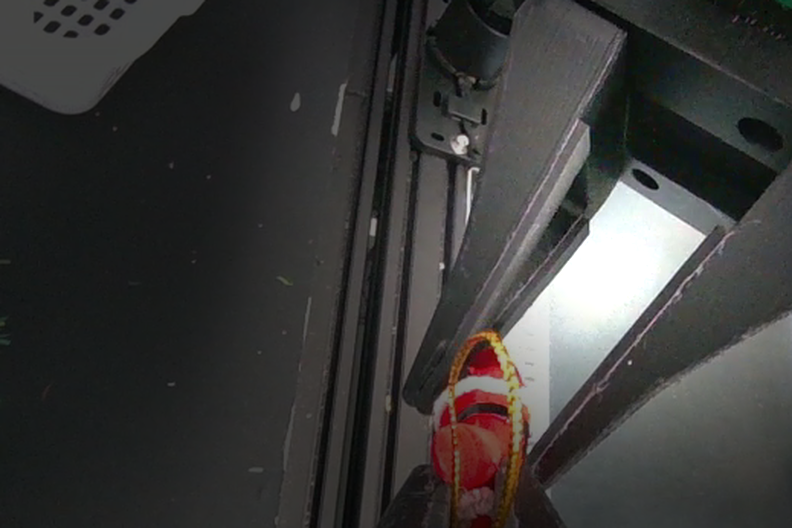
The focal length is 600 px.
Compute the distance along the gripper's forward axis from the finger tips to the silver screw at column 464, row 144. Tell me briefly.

Something like 38 centimeters.

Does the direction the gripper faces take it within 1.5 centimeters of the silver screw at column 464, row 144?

no

